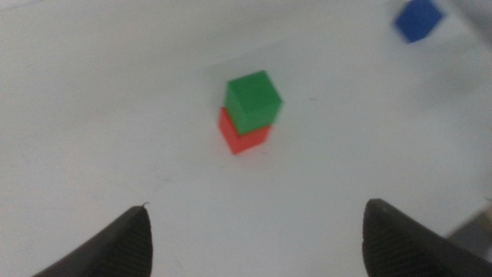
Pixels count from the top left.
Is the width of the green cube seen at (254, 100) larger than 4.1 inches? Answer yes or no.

No

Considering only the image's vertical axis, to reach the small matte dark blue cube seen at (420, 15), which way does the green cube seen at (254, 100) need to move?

Up

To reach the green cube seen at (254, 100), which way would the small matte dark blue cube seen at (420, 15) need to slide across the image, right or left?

Left

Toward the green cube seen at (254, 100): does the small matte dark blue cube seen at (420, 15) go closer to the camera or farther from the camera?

Closer

